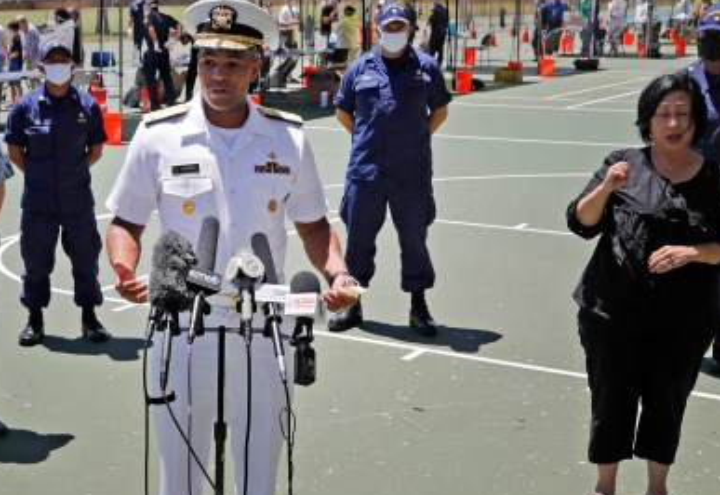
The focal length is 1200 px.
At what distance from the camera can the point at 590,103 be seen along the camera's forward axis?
25.3m

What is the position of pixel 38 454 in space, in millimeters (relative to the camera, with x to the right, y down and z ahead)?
(-1648, 1069, 5991)

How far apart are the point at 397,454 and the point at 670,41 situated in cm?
4371

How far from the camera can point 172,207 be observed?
408cm

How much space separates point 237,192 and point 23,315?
16.4 feet

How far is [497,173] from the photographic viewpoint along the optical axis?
15.7 m

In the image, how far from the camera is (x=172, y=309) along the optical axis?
10.9ft

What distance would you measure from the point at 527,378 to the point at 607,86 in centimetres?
2296

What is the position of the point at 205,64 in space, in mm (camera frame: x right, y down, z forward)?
(-522, -620, 4029)

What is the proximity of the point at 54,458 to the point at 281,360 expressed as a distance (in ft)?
7.79

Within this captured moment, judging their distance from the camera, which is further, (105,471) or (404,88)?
(404,88)

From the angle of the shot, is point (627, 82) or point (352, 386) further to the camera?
point (627, 82)

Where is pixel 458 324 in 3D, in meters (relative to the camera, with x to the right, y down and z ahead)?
(0.68, 0.55, 8.66)

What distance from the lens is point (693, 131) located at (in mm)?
5185

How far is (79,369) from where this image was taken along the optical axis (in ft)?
24.4

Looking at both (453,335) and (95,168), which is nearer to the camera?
(453,335)

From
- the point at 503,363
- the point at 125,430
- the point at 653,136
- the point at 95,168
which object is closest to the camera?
the point at 653,136

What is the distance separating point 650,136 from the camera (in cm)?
534

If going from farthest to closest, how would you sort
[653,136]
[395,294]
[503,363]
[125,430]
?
[395,294] > [503,363] > [125,430] > [653,136]

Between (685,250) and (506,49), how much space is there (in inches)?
1606

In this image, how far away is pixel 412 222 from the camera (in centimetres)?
830

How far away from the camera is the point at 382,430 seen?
6.53m

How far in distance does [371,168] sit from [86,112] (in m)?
1.98
